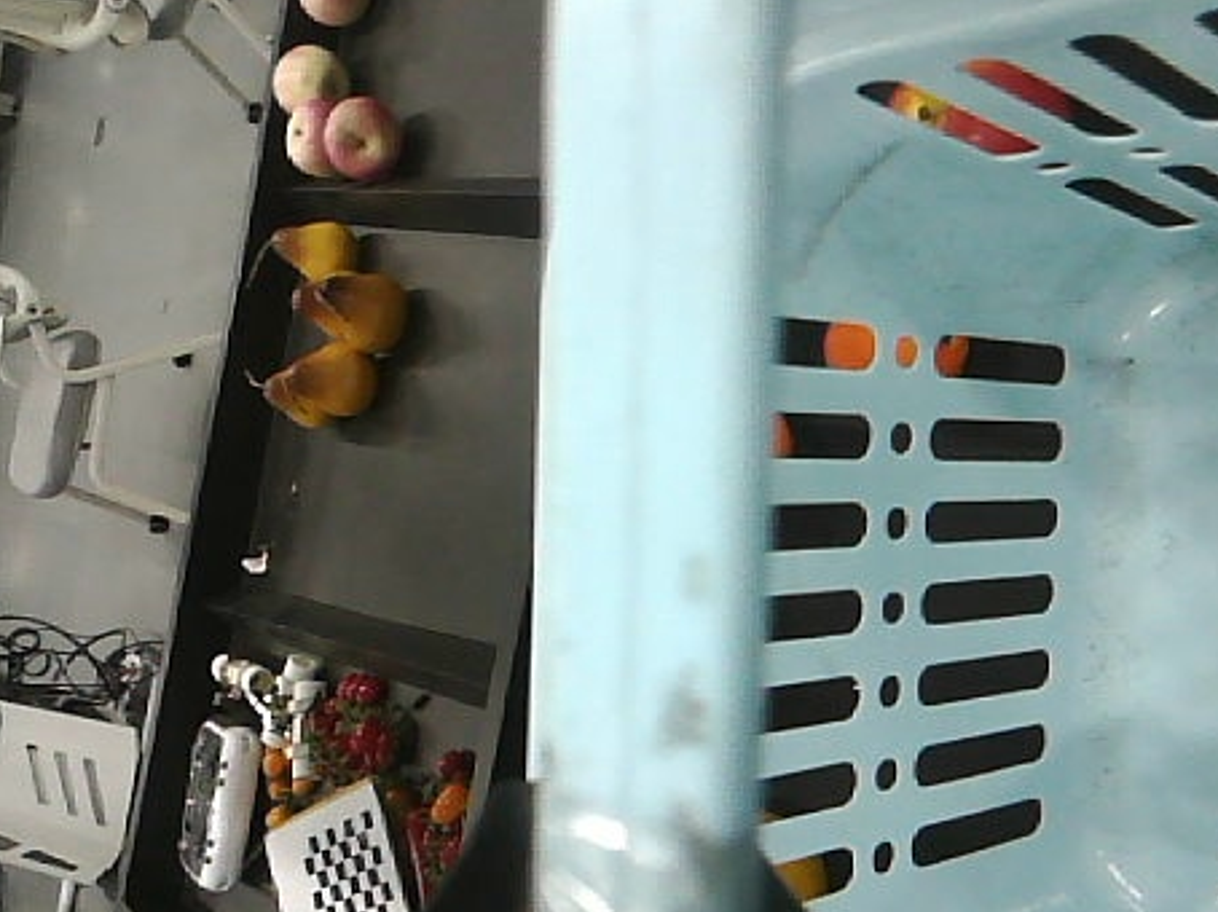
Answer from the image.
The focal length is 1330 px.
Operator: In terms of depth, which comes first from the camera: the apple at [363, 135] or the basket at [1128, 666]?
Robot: The basket.
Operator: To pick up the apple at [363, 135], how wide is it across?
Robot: 7.4 centimetres.
